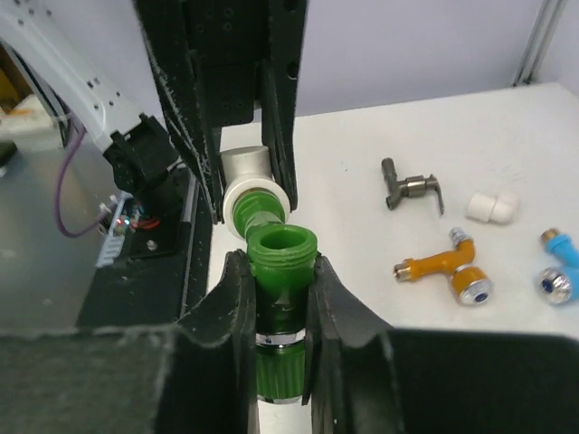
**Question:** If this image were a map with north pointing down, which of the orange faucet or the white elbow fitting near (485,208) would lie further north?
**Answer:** the orange faucet

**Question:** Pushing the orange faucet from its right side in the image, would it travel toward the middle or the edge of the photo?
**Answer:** the middle

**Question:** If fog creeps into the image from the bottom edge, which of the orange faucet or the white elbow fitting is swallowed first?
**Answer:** the orange faucet

